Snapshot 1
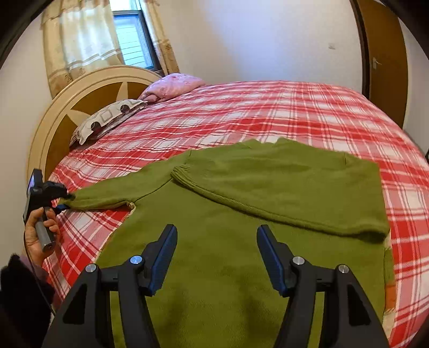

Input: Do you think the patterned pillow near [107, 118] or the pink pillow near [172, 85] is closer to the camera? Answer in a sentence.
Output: When the patterned pillow near [107, 118] and the pink pillow near [172, 85] are compared by distance to the camera, the closer is the patterned pillow.
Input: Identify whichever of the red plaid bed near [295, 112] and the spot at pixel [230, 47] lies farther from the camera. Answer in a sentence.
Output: When the red plaid bed near [295, 112] and the spot at pixel [230, 47] are compared by camera distance, the farther is the spot at pixel [230, 47].
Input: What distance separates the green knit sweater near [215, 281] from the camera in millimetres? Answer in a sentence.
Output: The depth of the green knit sweater near [215, 281] is 156 millimeters.
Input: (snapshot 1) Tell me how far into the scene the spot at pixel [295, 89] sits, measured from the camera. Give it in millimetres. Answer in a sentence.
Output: The estimated depth of the spot at pixel [295, 89] from the camera is 761 millimeters.
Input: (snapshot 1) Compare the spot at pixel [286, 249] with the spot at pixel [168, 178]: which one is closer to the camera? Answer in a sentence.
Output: Looking at the spot at pixel [286, 249] and the spot at pixel [168, 178], the camera sits closer to the spot at pixel [286, 249].
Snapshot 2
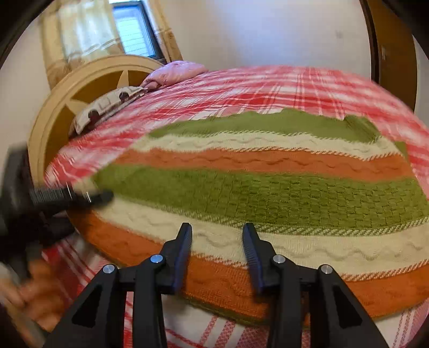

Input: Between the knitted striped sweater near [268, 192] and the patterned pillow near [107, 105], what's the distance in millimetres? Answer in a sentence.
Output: The knitted striped sweater near [268, 192] and the patterned pillow near [107, 105] are 1135 millimeters apart.
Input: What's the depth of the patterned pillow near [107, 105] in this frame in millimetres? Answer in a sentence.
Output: The patterned pillow near [107, 105] appears at a camera distance of 806 millimeters.
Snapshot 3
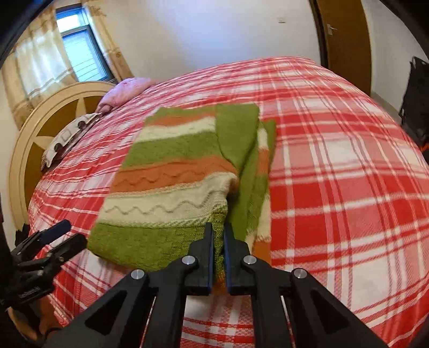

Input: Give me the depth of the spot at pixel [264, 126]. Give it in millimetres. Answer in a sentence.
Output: The range from the camera to the spot at pixel [264, 126] is 220 millimeters.
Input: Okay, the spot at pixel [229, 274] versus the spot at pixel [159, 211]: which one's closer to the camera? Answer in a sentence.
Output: Looking at the spot at pixel [229, 274] and the spot at pixel [159, 211], what sits nearer the lens is the spot at pixel [229, 274].
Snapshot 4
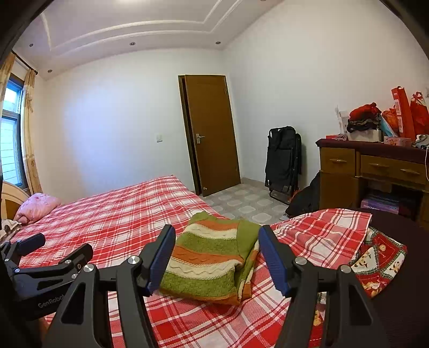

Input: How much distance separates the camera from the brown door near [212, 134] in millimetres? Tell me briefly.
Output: The depth of the brown door near [212, 134] is 2621 millimeters.
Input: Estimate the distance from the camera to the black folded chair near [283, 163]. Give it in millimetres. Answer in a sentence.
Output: The camera is separated from the black folded chair near [283, 163] by 1837 millimeters.
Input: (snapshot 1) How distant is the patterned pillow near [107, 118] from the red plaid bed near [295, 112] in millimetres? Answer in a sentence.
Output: Going straight from the red plaid bed near [295, 112] to the patterned pillow near [107, 118] covers 1069 millimeters.
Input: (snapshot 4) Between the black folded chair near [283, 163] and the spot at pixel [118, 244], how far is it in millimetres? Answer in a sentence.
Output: The vector from the spot at pixel [118, 244] to the black folded chair near [283, 163] has a length of 1829 millimeters.
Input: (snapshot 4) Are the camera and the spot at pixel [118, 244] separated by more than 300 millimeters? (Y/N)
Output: Y
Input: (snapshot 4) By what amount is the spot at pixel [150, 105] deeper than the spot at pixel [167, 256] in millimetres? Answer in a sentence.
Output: The range offset of the spot at pixel [150, 105] beyond the spot at pixel [167, 256] is 2086 millimeters.
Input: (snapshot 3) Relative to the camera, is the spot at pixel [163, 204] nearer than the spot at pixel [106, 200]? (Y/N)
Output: Y
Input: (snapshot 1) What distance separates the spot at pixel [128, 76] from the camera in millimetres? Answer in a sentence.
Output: Measured from the camera, the spot at pixel [128, 76] is 1164 millimeters away.
